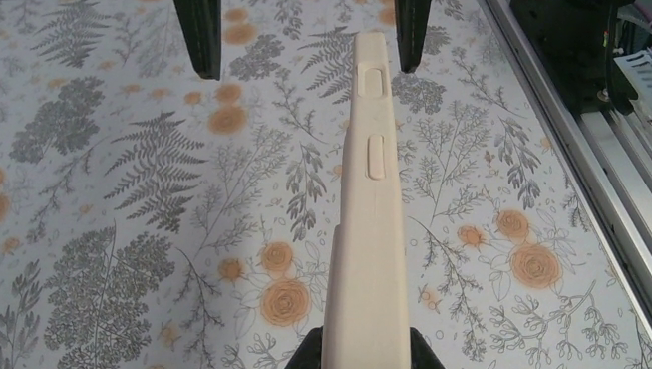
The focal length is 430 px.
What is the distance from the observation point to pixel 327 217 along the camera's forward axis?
38.4 cm

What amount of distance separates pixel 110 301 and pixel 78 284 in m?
0.036

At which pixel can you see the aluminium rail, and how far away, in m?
(628,257), 0.334 m

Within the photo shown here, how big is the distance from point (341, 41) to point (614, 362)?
1.392 feet

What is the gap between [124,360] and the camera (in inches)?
12.95

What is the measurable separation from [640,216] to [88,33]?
2.169ft

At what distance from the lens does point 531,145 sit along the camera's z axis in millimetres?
409

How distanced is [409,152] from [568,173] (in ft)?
0.489

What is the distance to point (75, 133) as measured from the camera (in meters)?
0.477

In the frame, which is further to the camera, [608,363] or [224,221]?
[224,221]

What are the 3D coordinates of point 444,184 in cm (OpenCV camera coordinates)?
(10.9, 0.1, 39.2)

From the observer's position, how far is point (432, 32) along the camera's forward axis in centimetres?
52.0

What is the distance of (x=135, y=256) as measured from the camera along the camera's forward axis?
380 mm

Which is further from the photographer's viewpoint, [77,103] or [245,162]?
[77,103]

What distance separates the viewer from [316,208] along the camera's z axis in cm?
39.0

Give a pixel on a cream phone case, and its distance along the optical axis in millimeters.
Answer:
[368, 209], 85 millimeters

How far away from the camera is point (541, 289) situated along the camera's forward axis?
1.068 ft

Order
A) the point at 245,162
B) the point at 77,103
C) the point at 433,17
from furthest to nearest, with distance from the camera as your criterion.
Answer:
the point at 433,17 > the point at 77,103 > the point at 245,162

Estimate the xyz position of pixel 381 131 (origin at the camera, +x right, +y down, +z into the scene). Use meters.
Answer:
(0.014, -0.013, 0.107)
